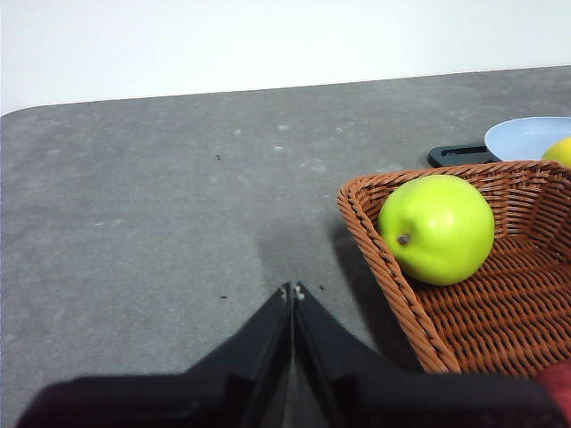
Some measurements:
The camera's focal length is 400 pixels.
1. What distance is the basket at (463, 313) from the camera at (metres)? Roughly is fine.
approx. 0.27 metres
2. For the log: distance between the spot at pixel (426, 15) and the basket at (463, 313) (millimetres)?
approx. 645 millimetres
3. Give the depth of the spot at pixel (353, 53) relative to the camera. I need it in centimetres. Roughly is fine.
approx. 75 centimetres
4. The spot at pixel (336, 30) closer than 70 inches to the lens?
yep
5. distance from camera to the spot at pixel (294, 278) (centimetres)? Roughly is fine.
approx. 32 centimetres
